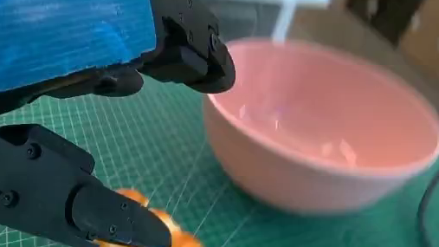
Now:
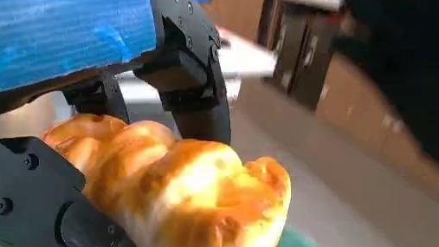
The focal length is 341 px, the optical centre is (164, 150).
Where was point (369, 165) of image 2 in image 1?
out of view
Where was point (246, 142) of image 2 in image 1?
hidden
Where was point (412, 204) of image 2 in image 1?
out of view
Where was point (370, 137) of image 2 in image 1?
out of view
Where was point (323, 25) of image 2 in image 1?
out of view
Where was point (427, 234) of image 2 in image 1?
out of view
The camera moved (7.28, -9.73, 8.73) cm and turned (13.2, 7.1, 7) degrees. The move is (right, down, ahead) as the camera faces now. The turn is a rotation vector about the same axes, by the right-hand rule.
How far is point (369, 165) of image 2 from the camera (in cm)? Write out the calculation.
Same point in image 1: out of view, so can't triangulate
Depth ≈ 203.8 cm
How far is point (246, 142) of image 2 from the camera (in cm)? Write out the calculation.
Same point in image 1: hidden, so can't triangulate
Depth ≈ 218.1 cm
